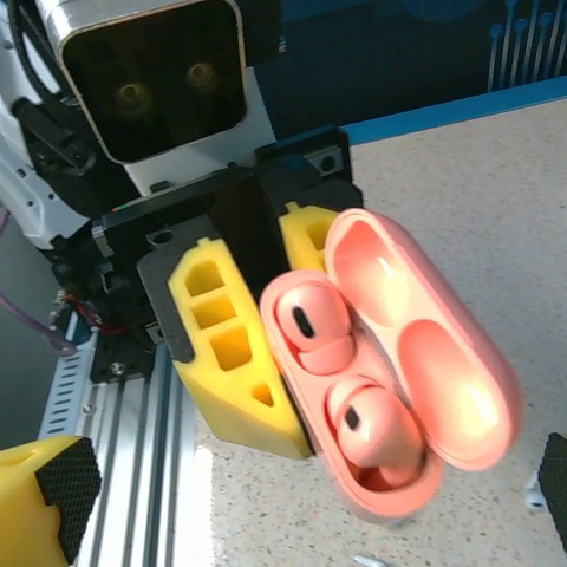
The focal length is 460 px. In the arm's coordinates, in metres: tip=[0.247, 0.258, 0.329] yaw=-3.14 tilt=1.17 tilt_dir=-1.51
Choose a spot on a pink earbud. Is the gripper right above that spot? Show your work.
Pink earbud: pixel (313, 318)
Where the gripper would land: (318, 459)
Error right in the image ≈ 0.001 m
Error up in the image ≈ 0.026 m
Image right, in the arm's axes = (cos(yaw), sin(yaw)) = (cos(-3.14), sin(-3.14)) = (-1.000, -0.002)
Image up, in the arm's axes = (-sin(yaw), cos(yaw)) = (0.002, -1.000)
Move = error right × image right + error up × image up = 0.001 × (-1.000, -0.002) + 0.026 × (0.002, -1.000) = (-0.001, -0.026) m
New position = tip + move = (0.247, 0.258) + (-0.001, -0.026) = (0.246, 0.232) m
Distance to move = √((-0.001)² + (-0.026)²) = 0.026 m
Lined up (within 0.02 m)? 0.026 ≥ 0.02, so no
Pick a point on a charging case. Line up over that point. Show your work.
Charging case: pixel (423, 347)
Where the gripper would land: (318, 459)
Error right in the image ≈ 0.023 m
Error up in the image ≈ 0.016 m
Image right, in the arm's axes = (cos(yaw), sin(yaw)) = (cos(-3.14), sin(-3.14)) = (-1.000, -0.002)
Image up, in the arm's axes = (-sin(yaw), cos(yaw)) = (0.002, -1.000)
Move = error right × image right + error up × image up = 0.023 × (-1.000, -0.002) + 0.016 × (0.002, -1.000) = (-0.023, -0.016) m
New position = tip + move = (0.247, 0.258) + (-0.023, -0.016) = (0.224, 0.242) m
Distance to move = √((-0.023)² + (-0.016)²) = 0.028 m
Lined up before moving (within 0.02 m)? 0.028 ≥ 0.02, so no
